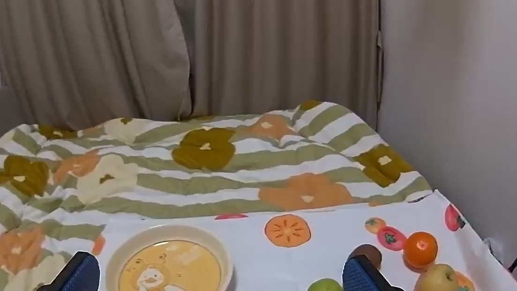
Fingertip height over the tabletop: 0.26 m
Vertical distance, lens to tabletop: 0.36 m
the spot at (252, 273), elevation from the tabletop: 0.00 m
